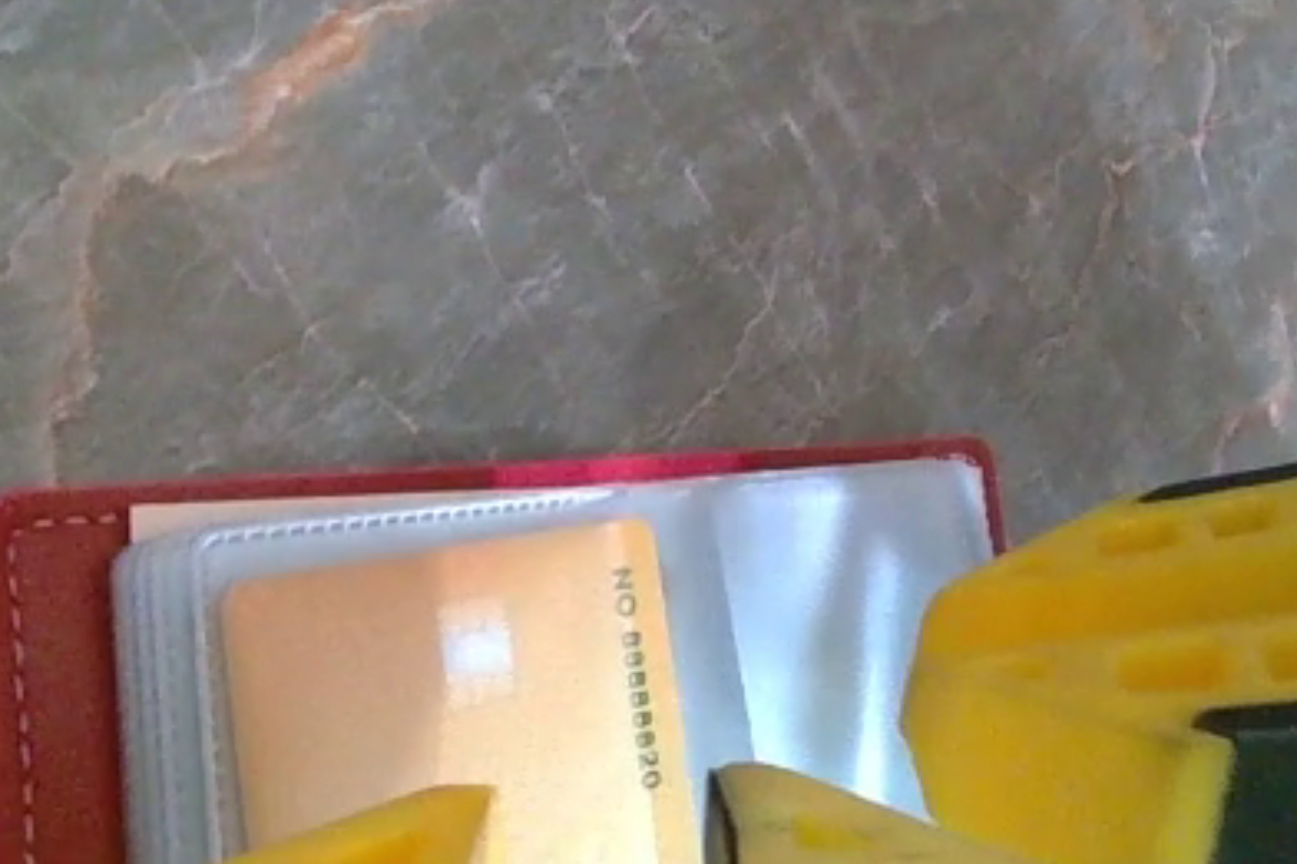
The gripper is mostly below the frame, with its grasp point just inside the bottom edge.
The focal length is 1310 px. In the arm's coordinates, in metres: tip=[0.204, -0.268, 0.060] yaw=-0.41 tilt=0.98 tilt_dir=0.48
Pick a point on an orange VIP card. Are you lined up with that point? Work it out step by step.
Orange VIP card: pixel (507, 667)
Spot straight below the gripper: (336, 809)
Offset right in the picture ≈ 0.019 m
Offset up in the picture ≈ 0.013 m
Picture right, in the arm's axes = (cos(yaw), sin(yaw)) = (cos(-0.41), sin(-0.41)) = (0.917, -0.399)
Picture up, in the arm's axes = (-sin(yaw), cos(yaw)) = (0.399, 0.917)
Move = offset right × picture right + offset up × picture up = 0.019 × (0.917, -0.399) + 0.013 × (0.399, 0.917) = (0.023, 0.004) m
Target = tip + move = (0.204, -0.268) + (0.023, 0.004) = (0.227, -0.264) m
Length of the move = √(0.023² + 0.004²) = 0.023 m
Lined up (within 0.02 m)? 0.023 ≥ 0.02, so no
